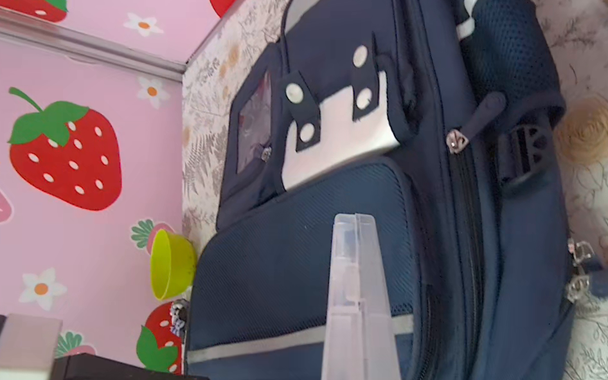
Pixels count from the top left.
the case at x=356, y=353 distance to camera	9.5cm
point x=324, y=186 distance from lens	29.8cm
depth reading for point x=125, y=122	91.2cm
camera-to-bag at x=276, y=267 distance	31.9cm
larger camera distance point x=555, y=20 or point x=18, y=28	point x=18, y=28
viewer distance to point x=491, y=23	24.2cm
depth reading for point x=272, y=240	32.9cm
